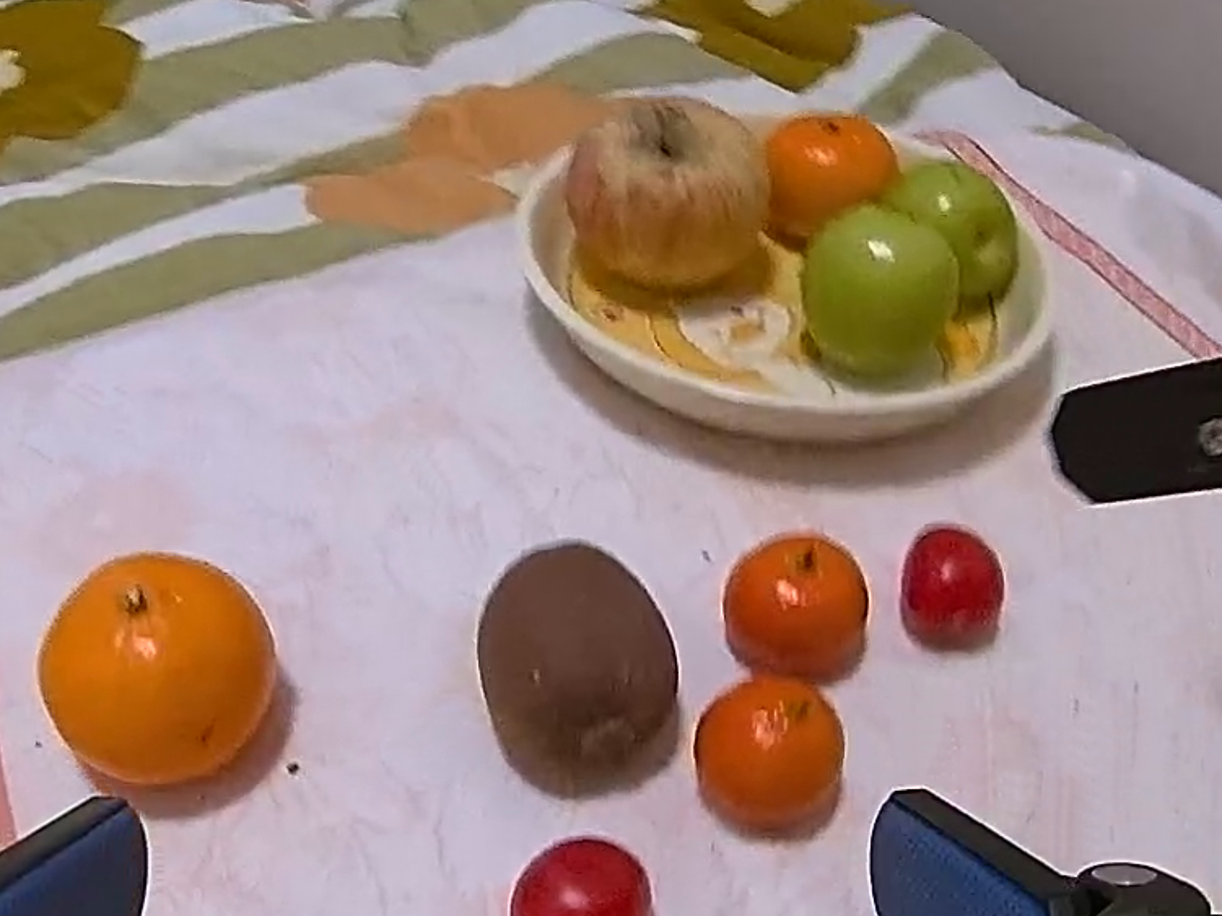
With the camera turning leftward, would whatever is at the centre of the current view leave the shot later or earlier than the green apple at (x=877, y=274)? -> later
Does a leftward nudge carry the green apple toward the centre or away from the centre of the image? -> toward the centre
